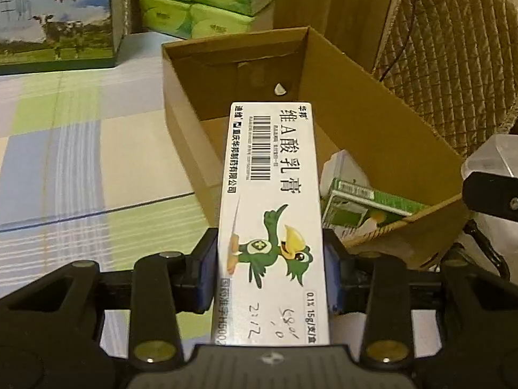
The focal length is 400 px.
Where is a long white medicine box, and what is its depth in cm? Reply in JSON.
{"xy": [275, 206], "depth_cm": 14.7}
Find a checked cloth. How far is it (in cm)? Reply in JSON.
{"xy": [16, 174], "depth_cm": 43.9}
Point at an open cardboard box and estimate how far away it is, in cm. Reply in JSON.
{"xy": [389, 116], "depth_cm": 43.6}
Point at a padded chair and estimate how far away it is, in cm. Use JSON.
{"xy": [459, 57], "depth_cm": 77.4}
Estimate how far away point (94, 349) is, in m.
0.06
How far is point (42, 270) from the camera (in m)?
0.35
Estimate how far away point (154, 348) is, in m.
0.06
